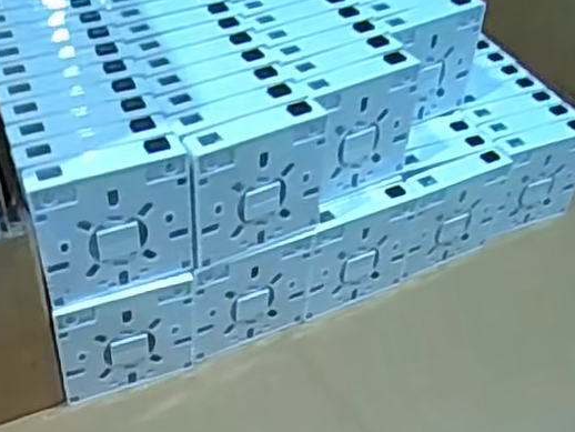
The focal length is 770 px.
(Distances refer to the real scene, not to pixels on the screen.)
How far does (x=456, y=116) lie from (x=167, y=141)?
0.29 m

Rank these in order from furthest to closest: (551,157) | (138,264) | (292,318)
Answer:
(551,157) > (292,318) > (138,264)

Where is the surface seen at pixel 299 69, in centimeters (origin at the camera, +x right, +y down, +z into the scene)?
(0.7, -9.1, 48.1)

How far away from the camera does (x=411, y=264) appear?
587 mm

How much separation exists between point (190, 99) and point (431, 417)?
250 mm

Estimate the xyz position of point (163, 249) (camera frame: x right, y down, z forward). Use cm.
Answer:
(-7.2, 1.9, 43.9)

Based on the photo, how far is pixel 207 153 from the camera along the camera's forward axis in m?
0.41

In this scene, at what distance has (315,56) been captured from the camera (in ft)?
1.63

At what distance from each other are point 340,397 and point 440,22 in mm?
268

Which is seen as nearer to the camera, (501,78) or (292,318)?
(292,318)

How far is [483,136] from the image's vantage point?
596 mm

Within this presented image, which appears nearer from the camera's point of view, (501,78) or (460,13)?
(460,13)

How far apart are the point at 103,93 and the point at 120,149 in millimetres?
57

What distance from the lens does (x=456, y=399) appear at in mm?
503

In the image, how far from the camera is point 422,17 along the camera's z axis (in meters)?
0.55

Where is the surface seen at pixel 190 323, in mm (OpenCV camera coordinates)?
(-63, 70, 489)

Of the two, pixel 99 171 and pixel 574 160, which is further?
pixel 574 160

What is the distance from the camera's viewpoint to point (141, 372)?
49.3 cm

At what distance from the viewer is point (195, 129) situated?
425 millimetres

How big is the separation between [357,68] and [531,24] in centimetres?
42.6

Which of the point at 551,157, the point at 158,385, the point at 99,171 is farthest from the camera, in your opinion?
the point at 551,157

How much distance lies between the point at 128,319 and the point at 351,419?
157 mm

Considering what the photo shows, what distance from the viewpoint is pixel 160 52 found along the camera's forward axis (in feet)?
1.59
